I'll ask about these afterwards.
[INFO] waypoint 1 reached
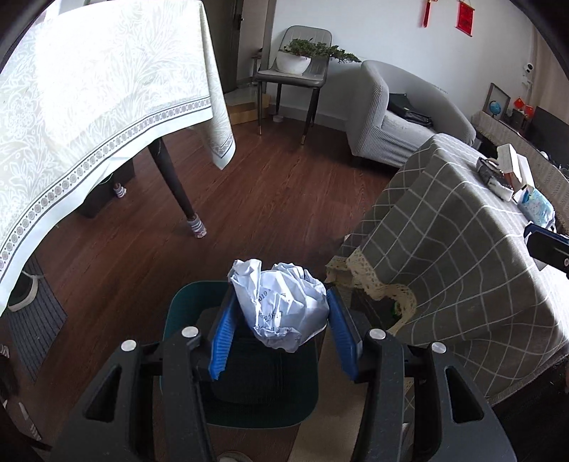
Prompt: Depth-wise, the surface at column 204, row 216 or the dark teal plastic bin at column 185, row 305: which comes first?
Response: That would be the dark teal plastic bin at column 185, row 305.

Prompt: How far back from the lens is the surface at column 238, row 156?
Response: I'd say 1139 mm.

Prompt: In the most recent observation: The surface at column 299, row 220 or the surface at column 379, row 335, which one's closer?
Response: That would be the surface at column 379, row 335.

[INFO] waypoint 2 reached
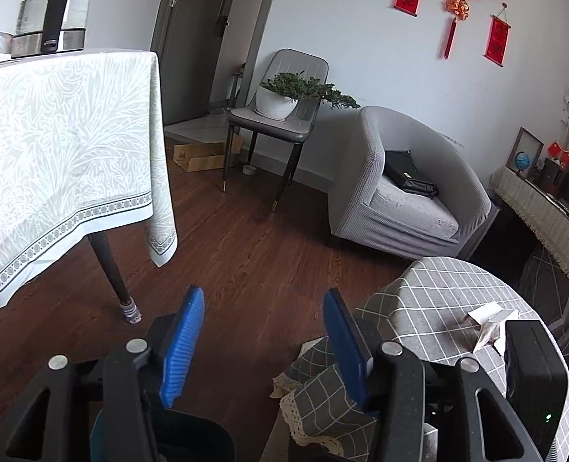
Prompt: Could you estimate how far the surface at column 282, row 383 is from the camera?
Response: About 623 mm from the camera.

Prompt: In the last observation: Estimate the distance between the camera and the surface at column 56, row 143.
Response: Around 252 mm.

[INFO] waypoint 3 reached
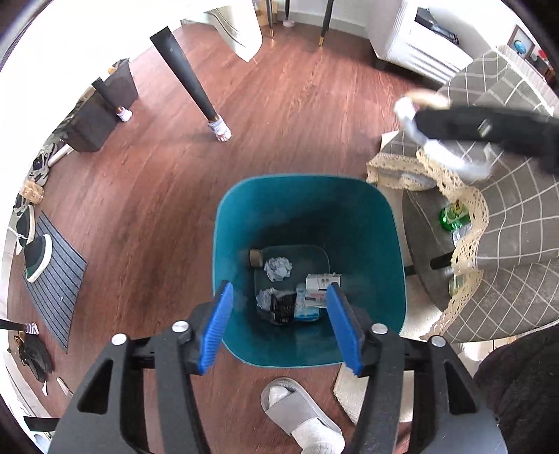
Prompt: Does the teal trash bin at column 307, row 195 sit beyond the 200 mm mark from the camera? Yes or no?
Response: Yes.

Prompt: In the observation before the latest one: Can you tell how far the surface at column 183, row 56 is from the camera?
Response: 1937 mm, roughly.

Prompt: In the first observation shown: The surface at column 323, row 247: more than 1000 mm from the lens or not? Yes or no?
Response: No.

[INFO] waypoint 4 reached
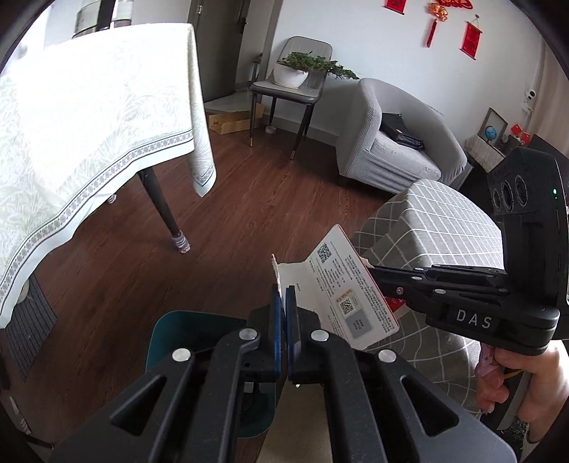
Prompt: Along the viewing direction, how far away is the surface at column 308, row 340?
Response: Around 77 mm.

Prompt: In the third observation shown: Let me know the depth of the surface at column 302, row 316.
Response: Maybe 443 mm.

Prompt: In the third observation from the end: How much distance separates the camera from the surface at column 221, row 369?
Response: Looks like 707 mm.

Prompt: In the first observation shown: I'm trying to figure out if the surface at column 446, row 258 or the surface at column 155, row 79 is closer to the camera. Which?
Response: That's the surface at column 446, row 258.

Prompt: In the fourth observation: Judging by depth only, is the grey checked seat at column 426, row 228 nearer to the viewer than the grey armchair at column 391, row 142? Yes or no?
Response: Yes.

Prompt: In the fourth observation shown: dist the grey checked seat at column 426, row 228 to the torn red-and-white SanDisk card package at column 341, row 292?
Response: Looks like 222 mm.

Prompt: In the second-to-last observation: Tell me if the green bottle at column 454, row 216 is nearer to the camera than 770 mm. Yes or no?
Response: Yes.

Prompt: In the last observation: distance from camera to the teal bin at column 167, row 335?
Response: That's 362 mm.

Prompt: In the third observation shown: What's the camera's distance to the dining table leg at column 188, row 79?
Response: The dining table leg at column 188, row 79 sits about 372 mm away.

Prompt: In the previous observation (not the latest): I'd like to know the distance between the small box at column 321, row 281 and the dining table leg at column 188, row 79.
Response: roughly 554 mm

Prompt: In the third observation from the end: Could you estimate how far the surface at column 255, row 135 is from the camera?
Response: 1675 mm.

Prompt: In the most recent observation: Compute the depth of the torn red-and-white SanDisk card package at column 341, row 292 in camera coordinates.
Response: Its depth is about 126 mm.

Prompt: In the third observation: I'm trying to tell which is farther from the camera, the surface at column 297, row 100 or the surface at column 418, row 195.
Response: My answer is the surface at column 297, row 100.

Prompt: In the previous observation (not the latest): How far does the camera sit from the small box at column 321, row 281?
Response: Roughly 454 mm from the viewpoint.

